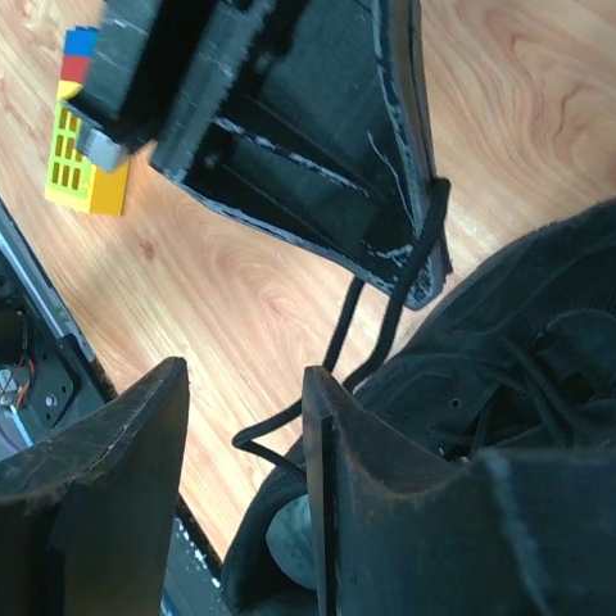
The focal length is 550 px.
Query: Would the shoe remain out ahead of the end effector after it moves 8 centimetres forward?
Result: no
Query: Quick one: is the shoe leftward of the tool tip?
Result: no
